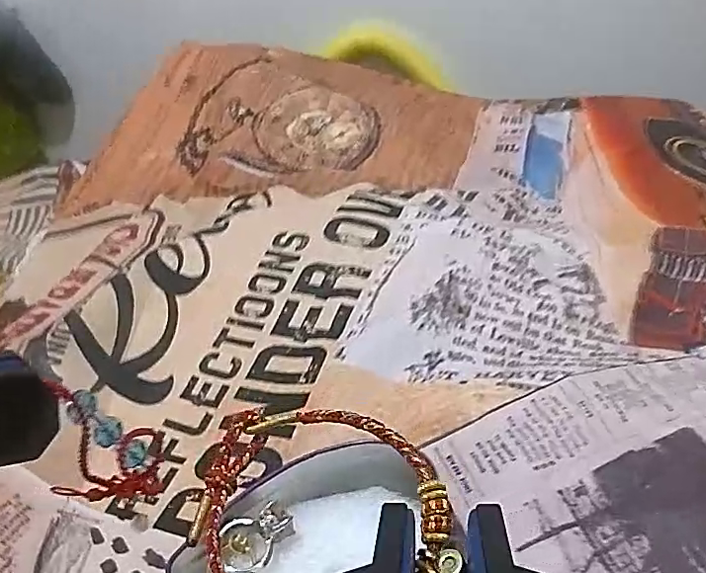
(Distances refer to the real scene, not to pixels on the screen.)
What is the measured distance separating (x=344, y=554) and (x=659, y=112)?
2.157 feet

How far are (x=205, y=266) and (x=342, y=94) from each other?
13.45 inches

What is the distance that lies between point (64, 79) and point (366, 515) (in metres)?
1.75

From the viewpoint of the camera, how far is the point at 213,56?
698mm

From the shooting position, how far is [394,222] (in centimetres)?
39.5

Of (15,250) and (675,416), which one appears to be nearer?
(675,416)

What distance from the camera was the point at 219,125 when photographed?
0.62 m

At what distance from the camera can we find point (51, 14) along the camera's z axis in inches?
57.41

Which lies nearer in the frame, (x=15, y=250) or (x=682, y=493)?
(x=682, y=493)

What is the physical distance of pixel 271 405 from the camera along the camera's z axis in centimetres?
29.0

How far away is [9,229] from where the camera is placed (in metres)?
0.97

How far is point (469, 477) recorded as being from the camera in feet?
0.77

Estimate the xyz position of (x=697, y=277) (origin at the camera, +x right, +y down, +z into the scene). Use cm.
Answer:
(23.0, -1.2, 36.7)

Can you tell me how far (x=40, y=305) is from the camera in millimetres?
378

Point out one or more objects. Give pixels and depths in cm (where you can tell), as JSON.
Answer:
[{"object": "stone", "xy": [256, 532], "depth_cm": 19.8}, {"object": "turquoise beads", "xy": [109, 430]}, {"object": "open tin", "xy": [337, 556]}]

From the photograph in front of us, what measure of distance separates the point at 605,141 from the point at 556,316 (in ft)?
1.23

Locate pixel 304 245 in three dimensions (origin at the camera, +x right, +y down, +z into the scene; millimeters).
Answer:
(-31, -26, 380)

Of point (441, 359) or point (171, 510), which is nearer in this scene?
point (171, 510)
